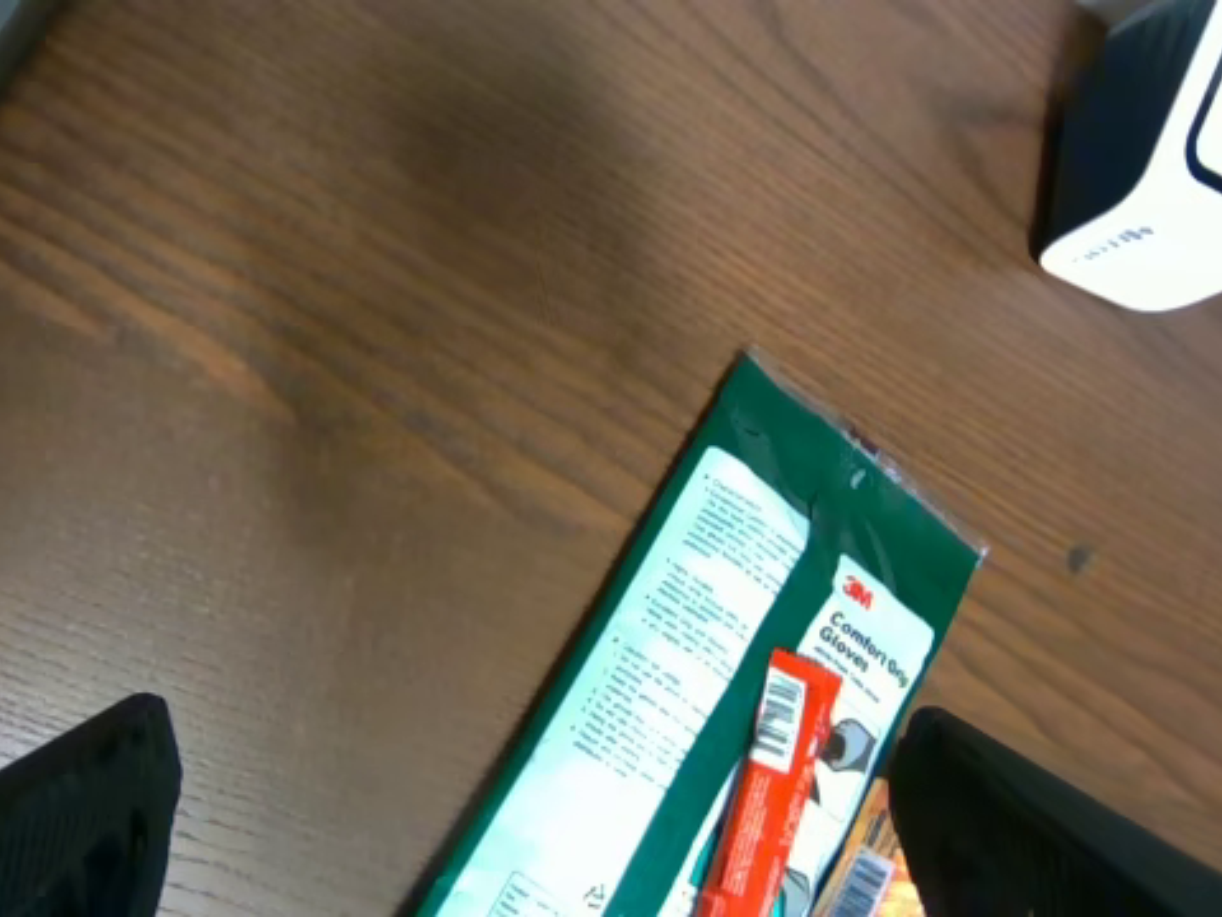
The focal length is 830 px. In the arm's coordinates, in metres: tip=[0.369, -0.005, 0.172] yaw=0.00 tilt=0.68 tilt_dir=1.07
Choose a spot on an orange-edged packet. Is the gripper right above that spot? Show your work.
Orange-edged packet: pixel (803, 686)
Going straight down, the gripper lands at: (331, 629)
Error right in the picture ≈ 0.166 m
Error up in the picture ≈ -0.023 m
Picture right, in the arm's axes = (cos(yaw), sin(yaw)) = (cos(0.00), sin(0.00)) = (1.000, 0.000)
Picture up, in the arm's axes = (-sin(yaw), cos(yaw)) = (0.000, 1.000)
Move = error right × picture right + error up × picture up = 0.166 × (1.000, 0.000) + (-0.023) × (0.000, 1.000) = (0.166, -0.023) m
New position = tip + move = (0.369, -0.005) + (0.166, -0.023) = (0.535, -0.028) m
Distance to move = √(0.166² + (-0.023)²) = 0.168 m
Lined up (within 0.02 m)? 0.168 ≥ 0.02, so no
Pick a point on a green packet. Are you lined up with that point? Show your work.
Green packet: pixel (793, 551)
Going straight down, the gripper lands at: (331, 629)
Error right in the picture ≈ 0.166 m
Error up in the picture ≈ 0.027 m
Picture right, in the arm's axes = (cos(yaw), sin(yaw)) = (cos(0.00), sin(0.00)) = (1.000, 0.000)
Picture up, in the arm's axes = (-sin(yaw), cos(yaw)) = (0.000, 1.000)
Move = error right × picture right + error up × picture up = 0.166 × (1.000, 0.000) + 0.027 × (0.000, 1.000) = (0.166, 0.027) m
New position = tip + move = (0.369, -0.005) + (0.166, 0.027) = (0.535, 0.022) m
Distance to move = √(0.166² + 0.027²) = 0.168 m
Lined up (within 0.02 m)? 0.168 ≥ 0.02, so no
